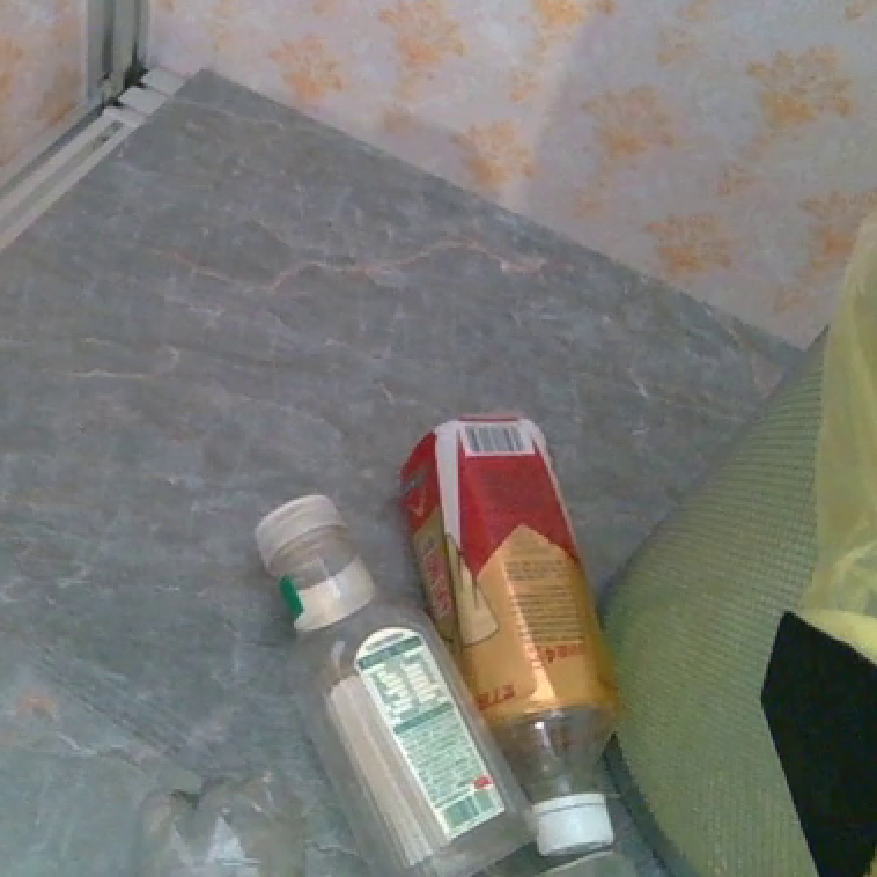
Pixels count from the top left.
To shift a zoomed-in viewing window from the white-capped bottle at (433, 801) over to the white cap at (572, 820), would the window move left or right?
Right.

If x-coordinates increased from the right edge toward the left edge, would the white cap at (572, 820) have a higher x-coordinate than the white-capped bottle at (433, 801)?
No.

